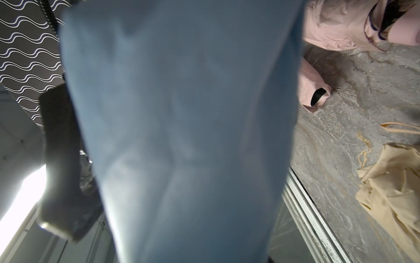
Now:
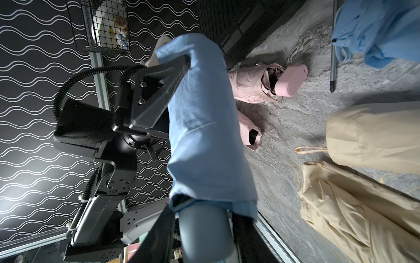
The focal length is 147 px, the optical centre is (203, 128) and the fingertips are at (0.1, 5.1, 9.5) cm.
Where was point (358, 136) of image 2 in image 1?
out of view
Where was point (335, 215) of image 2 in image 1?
[413, 213]
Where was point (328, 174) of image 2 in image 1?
[419, 163]
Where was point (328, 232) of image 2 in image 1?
[390, 224]
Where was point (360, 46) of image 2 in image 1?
out of view
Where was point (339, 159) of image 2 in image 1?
out of view
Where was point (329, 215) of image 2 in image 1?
[402, 210]
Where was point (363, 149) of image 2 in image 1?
out of view
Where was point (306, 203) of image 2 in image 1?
[371, 187]
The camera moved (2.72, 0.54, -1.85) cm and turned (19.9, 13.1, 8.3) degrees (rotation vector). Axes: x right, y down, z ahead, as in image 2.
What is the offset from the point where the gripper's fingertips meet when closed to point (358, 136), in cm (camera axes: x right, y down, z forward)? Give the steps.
In image 1: out of view, so can't triangulate
Depth ≈ 16.4 cm
Right of the camera = (x − centre x) × depth ÷ focal length = (358 − 203) × 16.4 ÷ 147 = 17.3 cm
Down from the camera = (y − centre y) × depth ÷ focal length = (136 − 128) × 16.4 ÷ 147 = 0.9 cm
Offset = (right, down, depth) − fingertips = (17.3, 0.9, 16.4) − (0.1, 5.1, 9.5) = (17.2, -4.2, 6.9) cm
Would closing now pinch that exact spot? no
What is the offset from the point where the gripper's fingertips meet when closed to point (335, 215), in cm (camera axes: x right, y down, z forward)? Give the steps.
In image 1: (413, 213)
Lens distortion: small, but non-square pixels can throw off triangulation
Depth ≈ 18.5 cm
Right of the camera ≈ 16.7 cm
Down from the camera ≈ 10.2 cm
Offset = (right, down, depth) − fingertips = (16.7, 10.2, 18.5) − (0.1, 5.1, 9.5) = (16.6, 5.1, 9.0) cm
Would closing now pinch that exact spot? no
